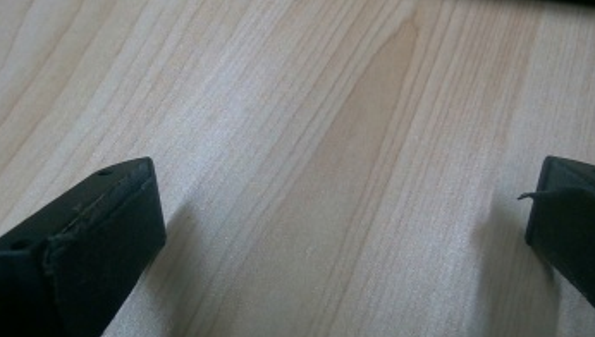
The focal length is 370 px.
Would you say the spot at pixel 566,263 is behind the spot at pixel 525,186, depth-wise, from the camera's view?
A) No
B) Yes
A)
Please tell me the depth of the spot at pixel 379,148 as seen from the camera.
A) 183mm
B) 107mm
B)
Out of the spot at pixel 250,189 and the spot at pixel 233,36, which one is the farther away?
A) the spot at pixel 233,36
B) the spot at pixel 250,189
A)
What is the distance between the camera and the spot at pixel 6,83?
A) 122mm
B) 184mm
A)
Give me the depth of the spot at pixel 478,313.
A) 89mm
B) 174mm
A)
